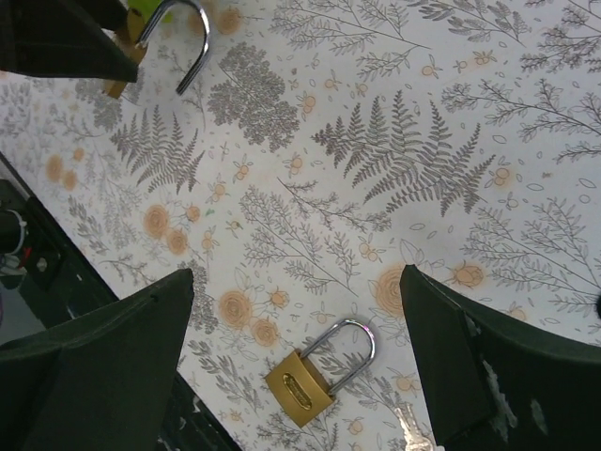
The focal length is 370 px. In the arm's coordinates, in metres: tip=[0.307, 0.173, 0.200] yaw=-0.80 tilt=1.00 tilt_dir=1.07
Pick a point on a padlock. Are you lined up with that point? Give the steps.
Padlock: at (299, 387)
Where the gripper would land if lowered vertically: (390, 264)
Error right in the image ≈ -0.082 m
Error up in the image ≈ -0.113 m
Image right, in the arm's axes = (cos(yaw), sin(yaw)) = (cos(-0.80), sin(-0.80)) = (0.697, -0.717)
Image up, in the arm's axes = (-sin(yaw), cos(yaw)) = (0.717, 0.697)
Move = error right · image right + error up · image up = -0.082 · (0.697, -0.717) + (-0.113) · (0.717, 0.697) = (-0.138, -0.020) m
Goal = tip + move = (0.307, 0.173) + (-0.138, -0.020) = (0.169, 0.153) m
Distance to move = √((-0.138)² + (-0.020)²) = 0.139 m
Lined up (within 0.02 m)? 0.139 ≥ 0.02, so no
